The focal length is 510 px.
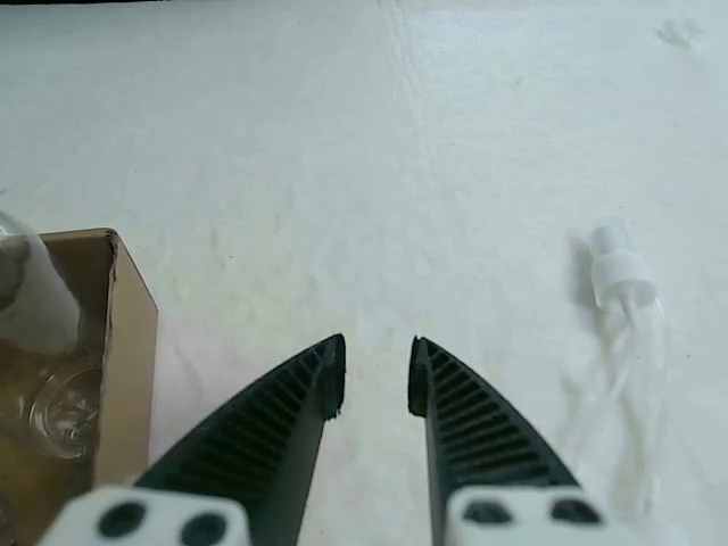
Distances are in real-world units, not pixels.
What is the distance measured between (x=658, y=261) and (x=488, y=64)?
0.541 ft

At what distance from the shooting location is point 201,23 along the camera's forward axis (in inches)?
13.34

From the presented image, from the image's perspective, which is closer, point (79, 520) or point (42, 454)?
point (79, 520)

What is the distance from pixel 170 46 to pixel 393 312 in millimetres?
233

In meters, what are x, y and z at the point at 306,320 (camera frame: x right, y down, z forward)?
(-0.029, 0.020, 0.218)

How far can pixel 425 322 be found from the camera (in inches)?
8.68

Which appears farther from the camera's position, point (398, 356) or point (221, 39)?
point (221, 39)

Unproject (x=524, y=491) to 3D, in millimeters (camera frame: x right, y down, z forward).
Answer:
(22, 32, 76)

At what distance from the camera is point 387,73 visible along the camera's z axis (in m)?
0.32

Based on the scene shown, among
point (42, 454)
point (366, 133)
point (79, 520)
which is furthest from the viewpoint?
point (366, 133)

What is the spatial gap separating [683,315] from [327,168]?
0.601ft

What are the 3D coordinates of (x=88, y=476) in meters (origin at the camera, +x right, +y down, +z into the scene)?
(-0.099, 0.070, 0.178)

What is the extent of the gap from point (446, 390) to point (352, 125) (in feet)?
0.70

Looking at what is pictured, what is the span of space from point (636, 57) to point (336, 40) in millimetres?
200

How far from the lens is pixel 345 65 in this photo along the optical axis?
32.1cm

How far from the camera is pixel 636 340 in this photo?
221mm

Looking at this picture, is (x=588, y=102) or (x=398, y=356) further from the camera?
(x=588, y=102)

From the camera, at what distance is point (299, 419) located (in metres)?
0.10

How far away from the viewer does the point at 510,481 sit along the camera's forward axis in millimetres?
82

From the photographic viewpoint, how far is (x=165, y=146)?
27.3 centimetres

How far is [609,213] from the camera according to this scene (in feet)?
0.86

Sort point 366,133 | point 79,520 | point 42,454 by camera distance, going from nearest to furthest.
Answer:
1. point 79,520
2. point 42,454
3. point 366,133

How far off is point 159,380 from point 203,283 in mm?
46
